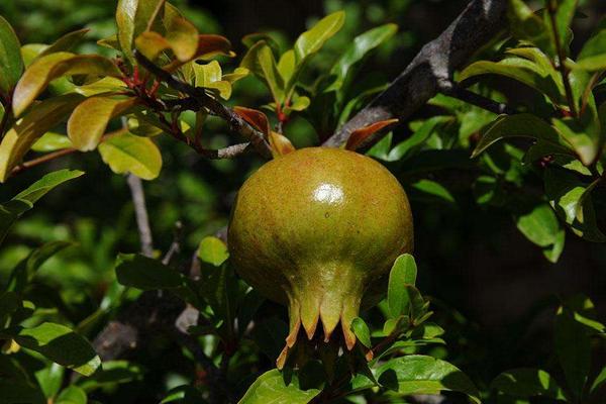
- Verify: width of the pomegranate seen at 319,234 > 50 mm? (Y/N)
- Y.
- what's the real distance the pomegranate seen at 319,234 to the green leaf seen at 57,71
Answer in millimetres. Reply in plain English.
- The 3D distance between the pomegranate seen at 319,234 and the green leaf seen at 57,71 comes to 125 mm.
